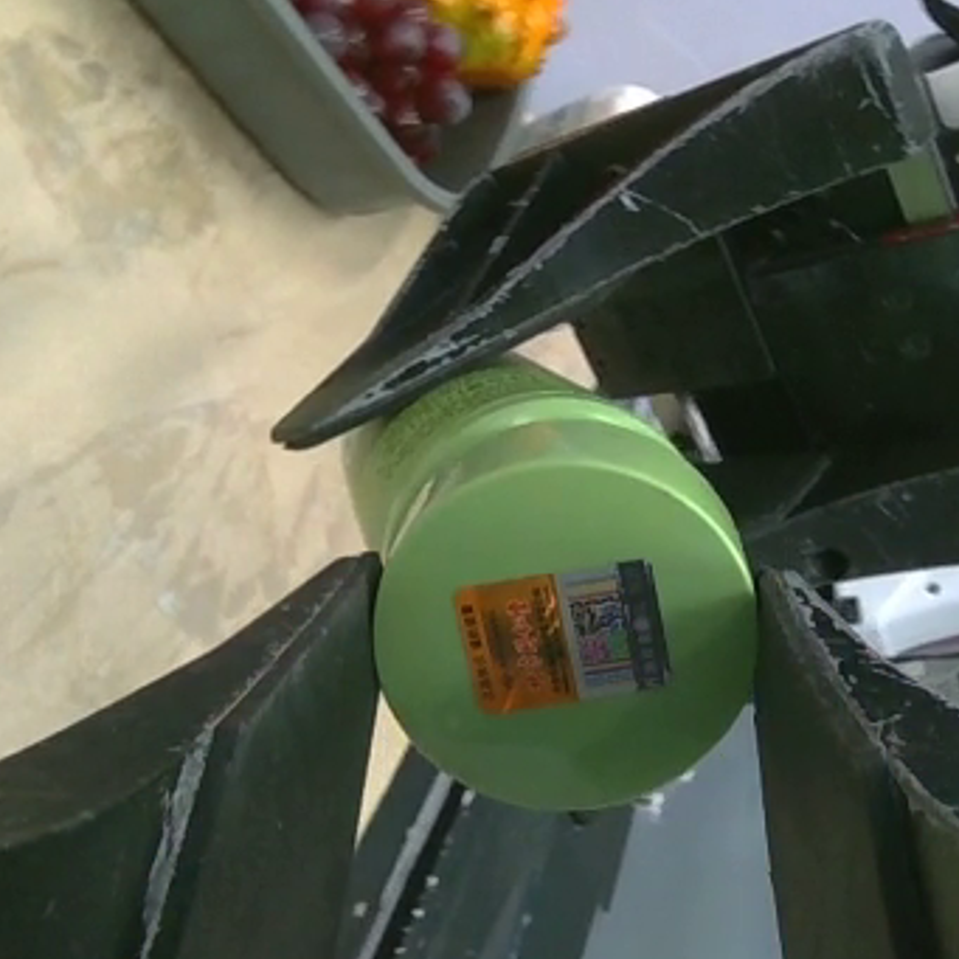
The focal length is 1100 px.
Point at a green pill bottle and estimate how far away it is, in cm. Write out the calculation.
Location: (566, 603)
Opposite edges: (374, 613), (740, 552)
Size in the image = √((740 - 374)² + (613 - 552)²) = 371 px
Physical size ≈ 4.6 cm
Depth = focal length · physical size / size in the image = 1100 · 4.6 / 371 = 13.6 cm
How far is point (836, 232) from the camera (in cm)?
21.1
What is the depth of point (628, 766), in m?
0.14
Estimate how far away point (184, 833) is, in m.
0.08
